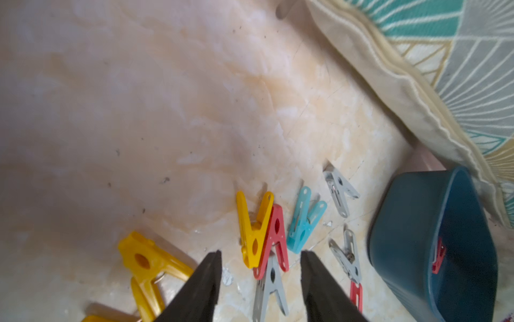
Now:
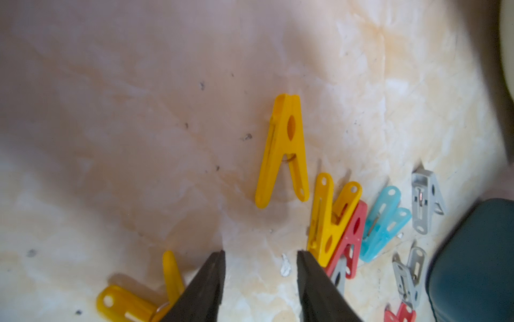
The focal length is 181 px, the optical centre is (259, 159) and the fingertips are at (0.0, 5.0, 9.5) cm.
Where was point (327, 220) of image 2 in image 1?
[248, 228]
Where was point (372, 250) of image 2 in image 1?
[299, 242]
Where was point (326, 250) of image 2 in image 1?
[254, 252]
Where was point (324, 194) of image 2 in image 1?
[240, 209]
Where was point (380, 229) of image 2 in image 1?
[301, 223]
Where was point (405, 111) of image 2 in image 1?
[300, 127]
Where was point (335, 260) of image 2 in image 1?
[265, 258]
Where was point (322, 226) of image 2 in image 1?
[245, 234]
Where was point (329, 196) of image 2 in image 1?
[243, 209]
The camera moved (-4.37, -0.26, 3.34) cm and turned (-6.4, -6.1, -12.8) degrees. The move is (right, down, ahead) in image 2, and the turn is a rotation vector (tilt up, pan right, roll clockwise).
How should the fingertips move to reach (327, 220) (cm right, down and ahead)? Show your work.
In image 1: (248, 228)
Lens distortion: small
Corrected for the turn = (248, 228) rotated by (6.4, 6.1, 12.8) degrees = (255, 204)
Parallax in x = 255 - 327 = -72 px
Pixels from centre = 255 - 259 = -4 px
Depth = (focal length * move right - pixels from centre * move ahead) / parallax = (181 * (-4.37) - (-4) * 3.34) / (-72) = (-790.97 - (-13.36)) / (-72) = -777.61 / (-72) = 10.8 cm
Right of the camera = (x - centre x) * depth / focal length = (327 - 259) * 10.8 / 181 = 4.1 cm
Down from the camera = (y - centre y) * depth / focal length = (220 - 159) * 10.8 / 181 = 3.6 cm
Offset = (right, down, depth) - fingertips = (4.1, 3.6, 10.8) - (0.0, 5.0, 9.5) = (4.1, -1.4, 1.3) cm
Is that point where the fingertips would close? no
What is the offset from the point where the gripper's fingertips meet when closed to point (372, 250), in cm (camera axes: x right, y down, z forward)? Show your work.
In image 1: (299, 242)
Lens distortion: small
Corrected for the turn = (299, 242) rotated by (6.4, 6.1, 12.8) degrees = (300, 229)
Parallax in x = 300 - 372 = -72 px
Pixels from centre = 300 - 259 = 41 px
Depth = (focal length * move right - pixels from centre * move ahead) / parallax = (181 * (-4.37) - 41 * 3.34) / (-72) = (-790.97 - 136.94) / (-72) = -927.91 / (-72) = 12.9 cm
Right of the camera ~ 8.1 cm
Down from the camera ~ 6.1 cm
Offset = (right, down, depth) - fingertips = (8.1, 6.1, 12.9) - (0.0, 5.0, 9.5) = (8.1, 1.1, 3.4) cm
Is that point where the fingertips would close? no
